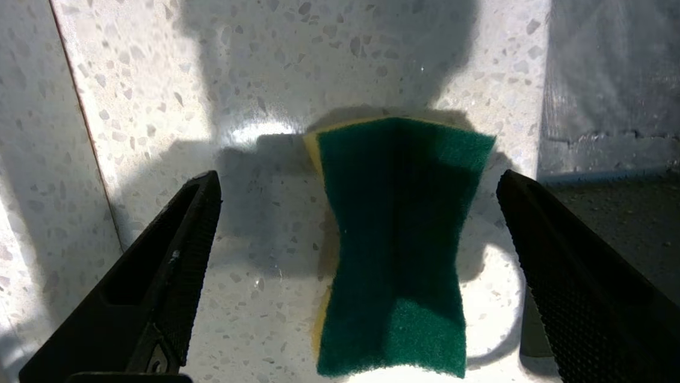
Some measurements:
Depth to the point at x=136, y=25, please.
=> 12.6 centimeters.
Which is further off, the point at x=58, y=179 or the point at x=312, y=285?
=> The point at x=312, y=285.
how far away is the point at x=489, y=278 from the camera in this shot
=> 15.2 centimeters.
What's the distance from my viewpoint to the point at x=422, y=222?
=> 13.3 centimeters.
Checking: how far is the point at x=0, y=94 from my camera right now?
=> 10.2 centimeters.
